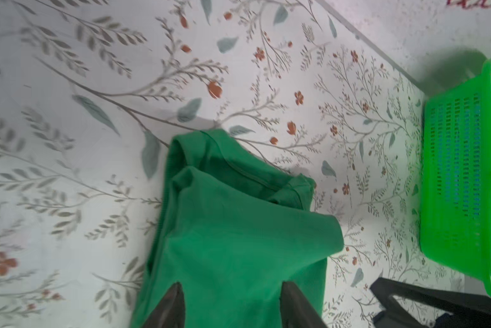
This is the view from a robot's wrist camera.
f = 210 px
Operator: Is the closest approach of the TCP's axis to the green cloth near 241,237 within 2 in? Return a boolean.
Robot: true
Operator: Looking at this frame, should the TCP go left to align with the bright green basket near 481,245? Return a boolean.
Robot: false
Operator: How far does the arm still need to advance before the fingertips are even with the bright green basket near 481,245? Report lengths in inches. No need to be exact.
Robot: 7 in
Operator: Ignoring left-right and up-down, how far ahead of the fingers along the gripper's pointing direction is the green cloth near 241,237? Report lengths in inches. No need to be exact.
Robot: 2 in
